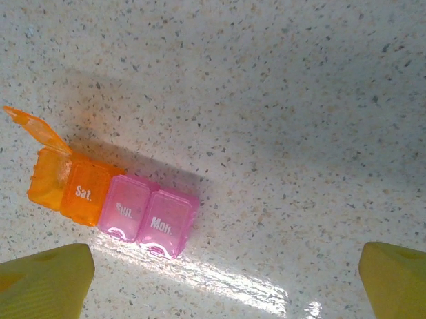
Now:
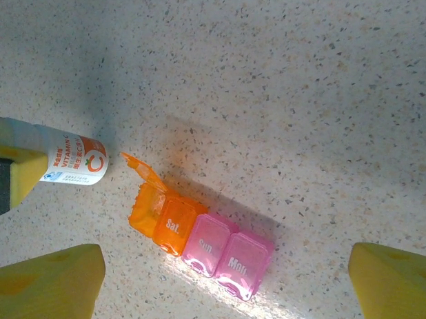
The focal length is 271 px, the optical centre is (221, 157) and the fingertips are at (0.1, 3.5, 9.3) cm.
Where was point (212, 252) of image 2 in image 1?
[132, 215]
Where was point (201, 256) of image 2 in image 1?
[120, 222]
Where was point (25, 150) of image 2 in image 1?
out of view
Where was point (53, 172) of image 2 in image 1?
out of view
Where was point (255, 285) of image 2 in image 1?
[181, 242]
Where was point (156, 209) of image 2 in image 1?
[63, 179]
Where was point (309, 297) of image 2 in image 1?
[236, 246]
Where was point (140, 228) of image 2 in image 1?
[45, 202]
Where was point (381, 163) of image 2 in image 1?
[296, 107]
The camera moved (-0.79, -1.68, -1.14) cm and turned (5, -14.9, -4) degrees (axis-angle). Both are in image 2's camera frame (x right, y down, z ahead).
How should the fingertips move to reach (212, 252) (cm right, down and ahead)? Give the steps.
Same point in image 1: (132, 215)
Lens distortion: small
Without the rotation = (132, 215) rotated by (-5, 14.9, 4) degrees = (200, 233)
Parallax in y = 233 - 252 = -19 px
Pixels from centre = 233 - 157 = 76 px
Depth = (focal length · move down - pixels from centre · move ahead) / parallax = (271 · (-1.68) - 76 · (-1.14)) / (-19) = (-455.28 - (-86.64)) / (-19) = -368.64 / (-19) = 19.4 cm
Right of the camera = (x - centre x) · depth / focal length = (212 - 221) · 19.4 / 271 = -0.6 cm
Down from the camera = (y - centre y) · depth / focal length = (252 - 157) · 19.4 / 271 = 6.8 cm
From the fingertips = (right, down, depth) - fingertips = (-0.6, 6.8, 19.4) - (0.1, 3.5, 9.3) = (-0.7, 3.3, 10.1) cm
Is that point where the fingertips would close? no
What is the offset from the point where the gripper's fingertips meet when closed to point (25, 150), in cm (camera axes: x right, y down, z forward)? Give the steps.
Same point in image 1: out of view, so can't triangulate
Depth by eye ≈ 17.7 cm
Right of the camera ≈ -13.0 cm
Down from the camera ≈ -0.4 cm
From the fingertips = (right, down, depth) - fingertips = (-13.0, -0.4, 17.7) - (0.1, 3.5, 9.3) = (-13.1, -3.9, 8.4) cm
Is that point where the fingertips would close? no
